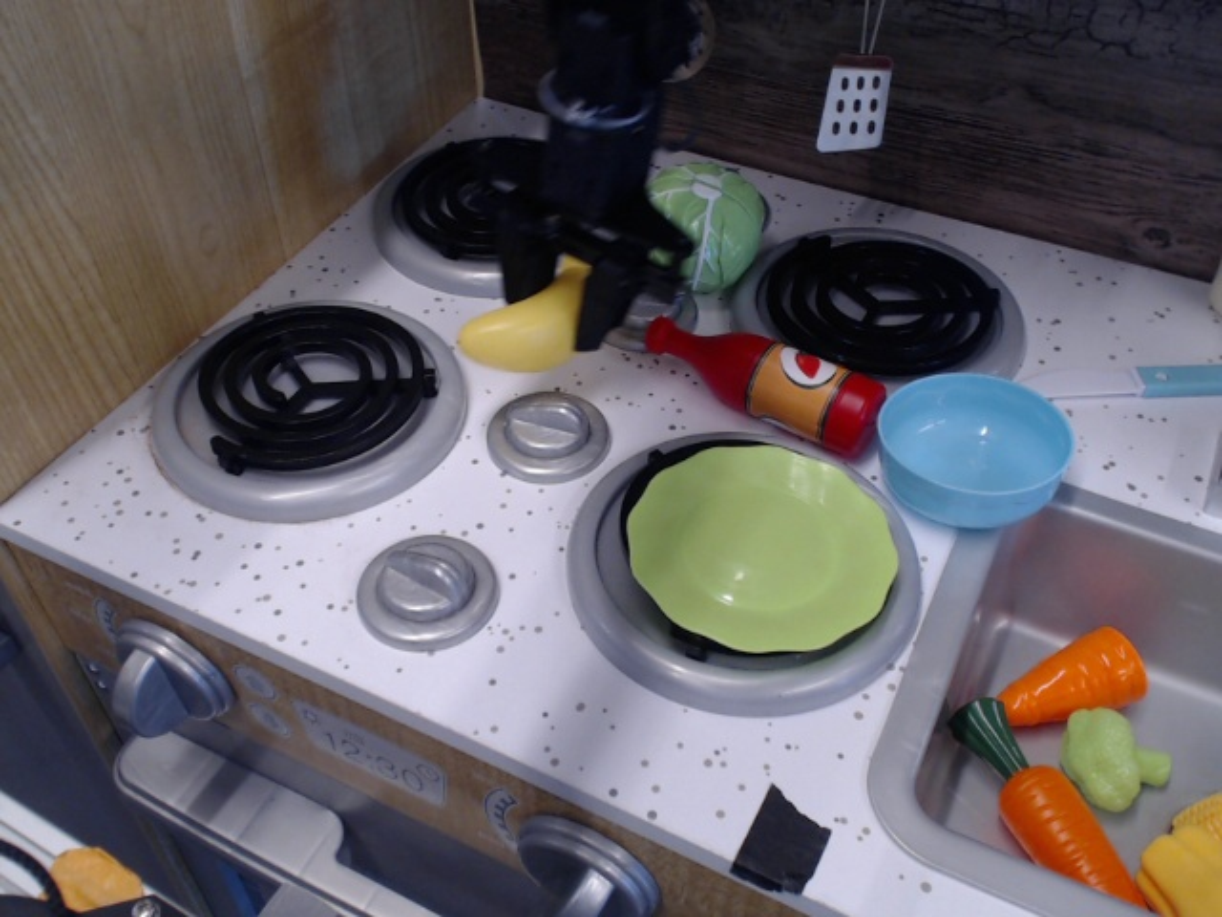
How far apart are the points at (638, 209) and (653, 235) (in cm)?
1.7
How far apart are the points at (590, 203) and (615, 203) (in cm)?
1.6
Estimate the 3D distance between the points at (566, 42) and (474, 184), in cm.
9.0
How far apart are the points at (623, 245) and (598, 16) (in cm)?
9.2
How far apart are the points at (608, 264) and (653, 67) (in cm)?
8.1
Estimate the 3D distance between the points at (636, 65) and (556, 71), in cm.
2.9
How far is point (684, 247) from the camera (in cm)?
44.4
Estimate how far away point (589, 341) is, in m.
0.486
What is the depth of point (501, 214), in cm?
46.6
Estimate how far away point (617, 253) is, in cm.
45.8
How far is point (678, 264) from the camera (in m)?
0.452
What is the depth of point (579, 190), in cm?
44.2
